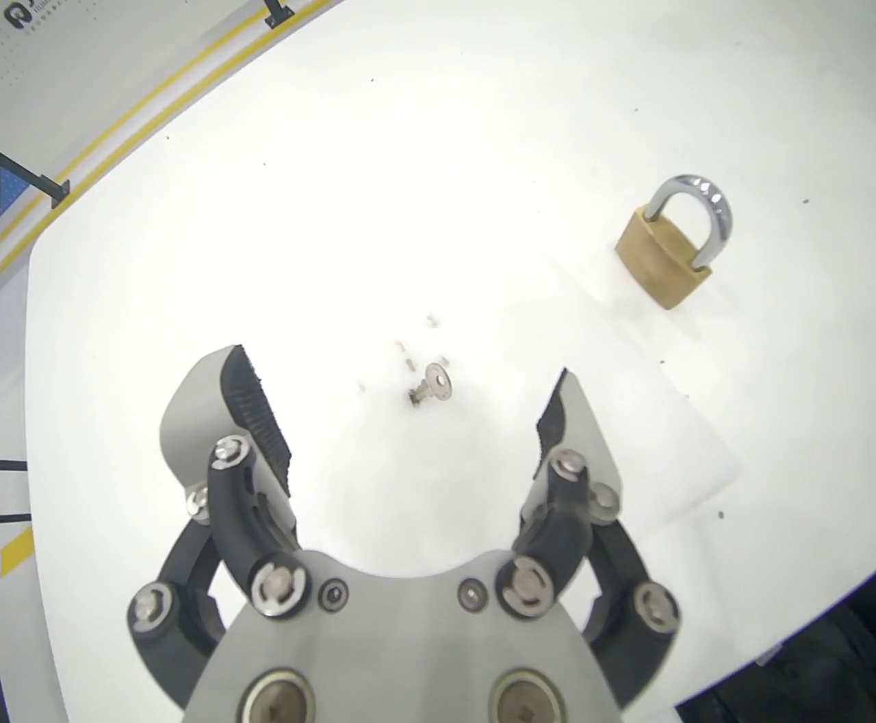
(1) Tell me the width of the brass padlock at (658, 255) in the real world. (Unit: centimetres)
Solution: 3.8 centimetres.
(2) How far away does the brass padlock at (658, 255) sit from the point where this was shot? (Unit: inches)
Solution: 5.7 inches.
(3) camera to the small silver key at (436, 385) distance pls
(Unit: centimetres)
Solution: 18.1 centimetres.
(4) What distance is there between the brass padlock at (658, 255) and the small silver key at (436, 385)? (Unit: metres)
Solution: 0.123 metres.
